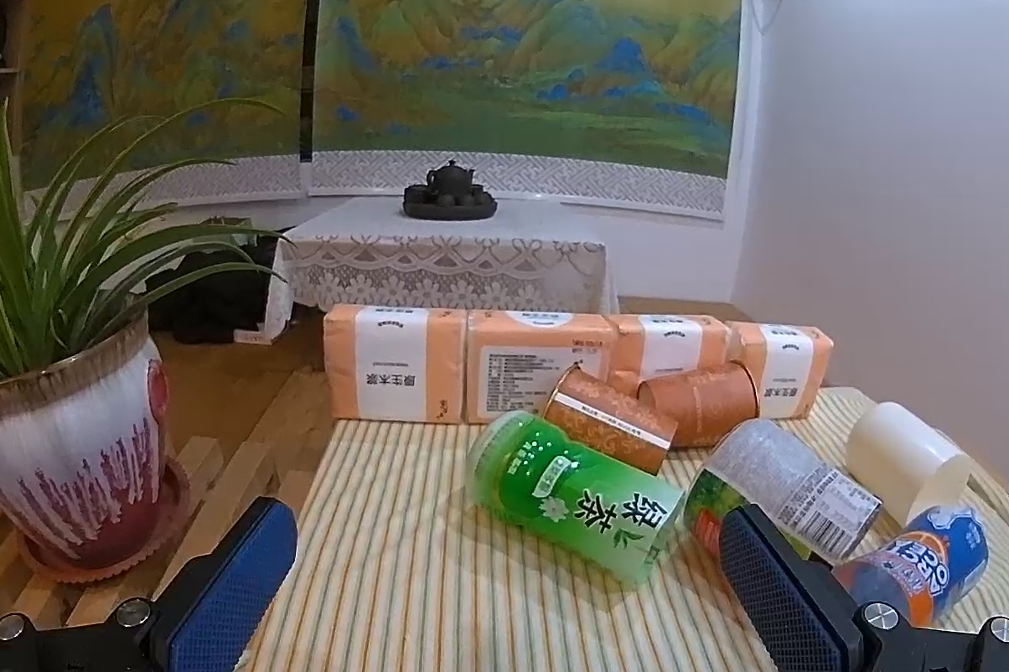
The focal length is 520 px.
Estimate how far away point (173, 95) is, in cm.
140.8
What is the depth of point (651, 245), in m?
1.785
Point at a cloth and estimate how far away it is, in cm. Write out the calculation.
Position in the image: (536, 257)
Edge pixels: (288, 253), (606, 255)
Size in the image = sqrt((606 - 288)^2 + (255 - 253)^2) = 318 px
Real size ≈ 67.6 cm
Depth = focal length * real size / size in the image = 520 * 67.6 / 318 = 110.5 cm
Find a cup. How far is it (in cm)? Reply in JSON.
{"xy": [899, 457], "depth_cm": 29.5}
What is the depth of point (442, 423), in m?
0.410
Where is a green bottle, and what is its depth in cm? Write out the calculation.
Position in the image: (536, 480)
Edge pixels: (547, 539), (592, 450)
Size in the image = sqrt((592 - 547)^2 + (539 - 450)^2) = 100 px
Real size ≈ 5.5 cm
Depth = focal length * real size / size in the image = 520 * 5.5 / 100 = 28.6 cm
